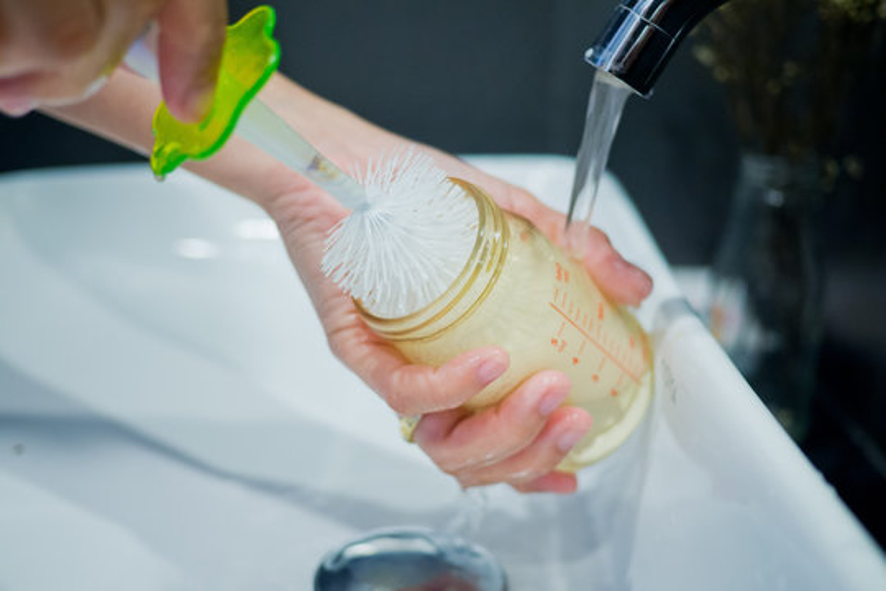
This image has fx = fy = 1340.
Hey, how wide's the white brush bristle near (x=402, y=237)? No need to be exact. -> It measures about 6 cm.
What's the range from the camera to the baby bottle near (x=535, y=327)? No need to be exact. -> Somewhere near 63 cm.
